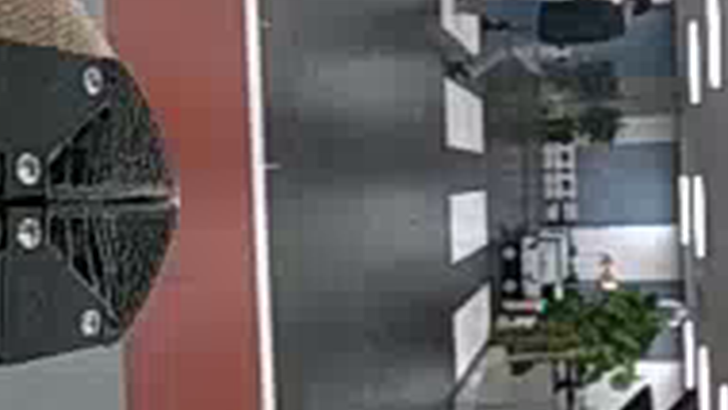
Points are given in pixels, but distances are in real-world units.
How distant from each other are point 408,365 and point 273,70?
2418 millimetres

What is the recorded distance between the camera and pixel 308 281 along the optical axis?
3.492m

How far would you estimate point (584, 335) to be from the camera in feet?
27.991

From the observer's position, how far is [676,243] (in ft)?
40.924

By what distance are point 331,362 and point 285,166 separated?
952 millimetres

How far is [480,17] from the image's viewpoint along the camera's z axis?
8417mm

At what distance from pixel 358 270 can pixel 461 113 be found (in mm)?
3232

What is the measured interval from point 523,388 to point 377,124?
559.2 centimetres

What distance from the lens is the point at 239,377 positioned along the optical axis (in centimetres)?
281.1

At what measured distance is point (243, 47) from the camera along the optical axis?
293.3cm

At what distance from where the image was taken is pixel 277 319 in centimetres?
314.5

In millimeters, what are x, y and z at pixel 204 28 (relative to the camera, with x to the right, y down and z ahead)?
(-489, -553, 2662)

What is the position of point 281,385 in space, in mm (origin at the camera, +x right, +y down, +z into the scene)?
(-299, 674, 3177)

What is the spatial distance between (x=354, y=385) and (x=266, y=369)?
3.511 ft

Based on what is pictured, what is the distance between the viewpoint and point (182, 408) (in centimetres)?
245.0

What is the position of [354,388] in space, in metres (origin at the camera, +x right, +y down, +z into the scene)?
(-0.035, 0.876, 4.008)

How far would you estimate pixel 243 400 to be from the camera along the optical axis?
2.849 metres

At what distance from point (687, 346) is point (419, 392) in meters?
8.681
